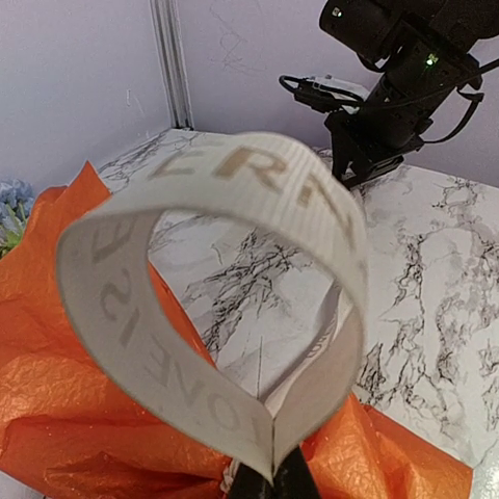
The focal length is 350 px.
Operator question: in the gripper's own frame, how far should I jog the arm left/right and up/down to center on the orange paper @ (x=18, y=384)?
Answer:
Left by 16.3 cm, down by 6.0 cm.
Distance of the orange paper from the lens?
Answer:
17.5 cm.
